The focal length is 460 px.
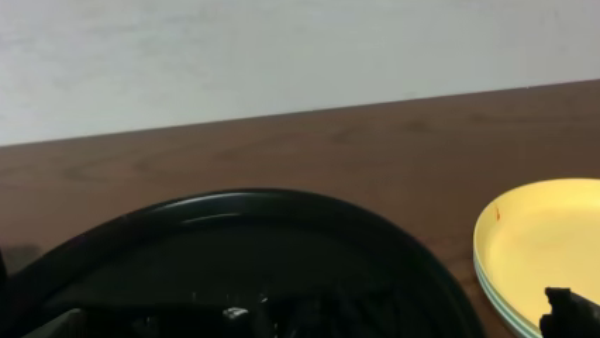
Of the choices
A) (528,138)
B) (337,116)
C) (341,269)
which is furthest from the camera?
(337,116)

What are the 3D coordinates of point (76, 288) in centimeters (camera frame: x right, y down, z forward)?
(-18.0, 9.6, 36.9)

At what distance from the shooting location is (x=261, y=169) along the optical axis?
19.76 inches

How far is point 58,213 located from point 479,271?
16.24 inches

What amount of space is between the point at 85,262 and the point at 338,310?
0.221 meters

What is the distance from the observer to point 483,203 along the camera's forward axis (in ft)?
1.314

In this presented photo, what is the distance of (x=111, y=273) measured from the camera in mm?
378

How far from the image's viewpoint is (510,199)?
36.0 centimetres

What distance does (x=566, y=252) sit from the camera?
1.087 feet

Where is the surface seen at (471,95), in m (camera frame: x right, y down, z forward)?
(0.229, -0.099, 0.607)

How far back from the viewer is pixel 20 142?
0.656 m

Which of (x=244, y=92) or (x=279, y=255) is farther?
(x=244, y=92)

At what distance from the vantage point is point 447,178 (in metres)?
0.442

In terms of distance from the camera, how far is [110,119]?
0.634m

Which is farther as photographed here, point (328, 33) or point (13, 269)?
point (328, 33)

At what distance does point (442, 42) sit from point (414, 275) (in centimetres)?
36.2

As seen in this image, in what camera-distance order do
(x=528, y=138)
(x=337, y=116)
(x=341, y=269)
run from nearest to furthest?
(x=341, y=269) → (x=528, y=138) → (x=337, y=116)

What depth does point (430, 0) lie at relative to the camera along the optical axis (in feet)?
1.812

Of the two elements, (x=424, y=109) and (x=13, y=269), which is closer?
(x=13, y=269)

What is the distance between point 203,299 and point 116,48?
0.383 metres

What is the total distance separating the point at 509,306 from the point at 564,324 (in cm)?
21.8

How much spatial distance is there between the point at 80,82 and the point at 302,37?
298 mm

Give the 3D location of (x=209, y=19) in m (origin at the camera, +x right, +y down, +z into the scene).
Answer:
(-0.111, -0.184, 0.563)
